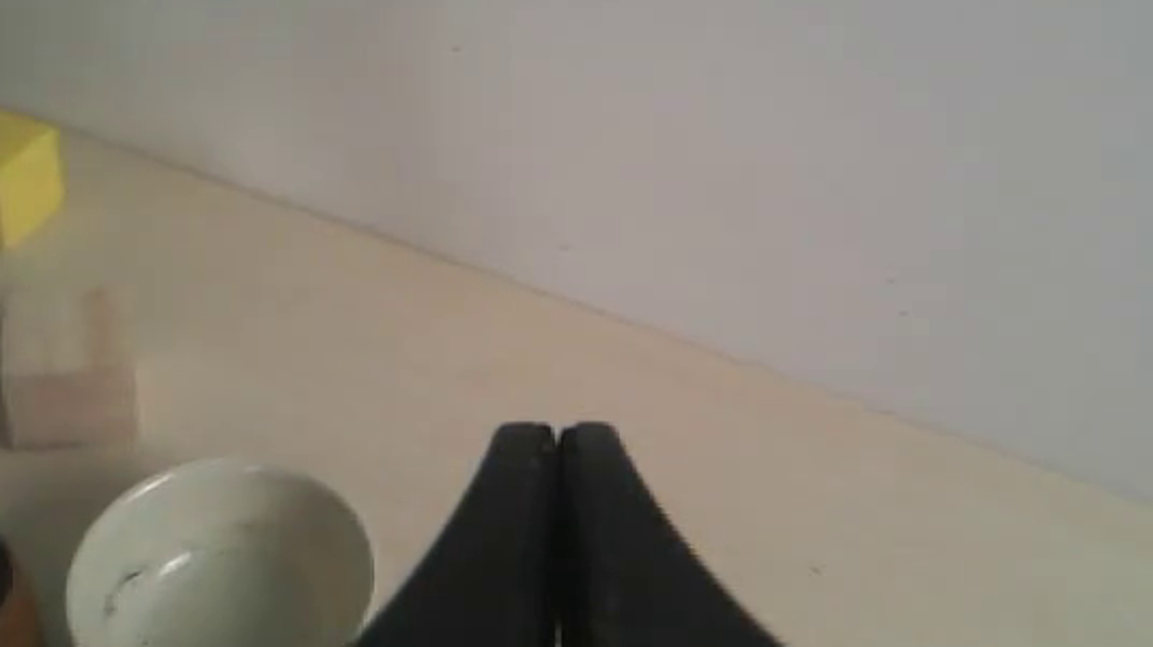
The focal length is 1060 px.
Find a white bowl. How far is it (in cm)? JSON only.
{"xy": [222, 581], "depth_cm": 49.5}
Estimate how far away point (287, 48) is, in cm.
67.8
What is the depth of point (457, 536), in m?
0.09
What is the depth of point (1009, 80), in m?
0.54
